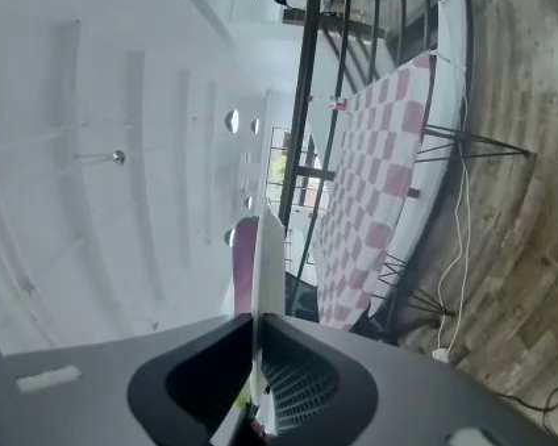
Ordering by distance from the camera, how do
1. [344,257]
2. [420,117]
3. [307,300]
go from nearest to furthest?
1. [420,117]
2. [344,257]
3. [307,300]

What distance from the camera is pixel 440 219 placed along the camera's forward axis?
1.178 m

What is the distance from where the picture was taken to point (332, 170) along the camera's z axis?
4.210 feet

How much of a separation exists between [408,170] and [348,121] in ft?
2.068

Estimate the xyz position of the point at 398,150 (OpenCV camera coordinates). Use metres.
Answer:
(0.348, -0.208, 0.523)

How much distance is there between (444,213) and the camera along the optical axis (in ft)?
3.780

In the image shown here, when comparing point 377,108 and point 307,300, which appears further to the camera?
point 307,300

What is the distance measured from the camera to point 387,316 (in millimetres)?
1352

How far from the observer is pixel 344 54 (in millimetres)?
989

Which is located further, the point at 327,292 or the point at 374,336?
the point at 374,336

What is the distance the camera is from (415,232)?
1.322 metres

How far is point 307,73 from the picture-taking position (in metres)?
0.989

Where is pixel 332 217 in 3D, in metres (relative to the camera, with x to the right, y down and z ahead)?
(0.302, -0.030, 1.119)

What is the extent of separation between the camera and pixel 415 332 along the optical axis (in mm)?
1151

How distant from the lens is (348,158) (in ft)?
3.168

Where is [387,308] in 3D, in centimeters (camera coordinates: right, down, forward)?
(84.1, 65.3, 138.7)

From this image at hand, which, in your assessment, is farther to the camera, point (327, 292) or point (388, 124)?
point (327, 292)

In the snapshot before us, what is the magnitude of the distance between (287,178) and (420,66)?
0.950 meters

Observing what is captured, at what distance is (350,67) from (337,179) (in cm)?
213.2

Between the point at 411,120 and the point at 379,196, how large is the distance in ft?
0.802

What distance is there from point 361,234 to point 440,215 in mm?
944

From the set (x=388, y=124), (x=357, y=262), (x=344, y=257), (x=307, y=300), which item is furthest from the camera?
(x=307, y=300)

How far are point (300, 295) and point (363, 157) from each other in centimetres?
106.0
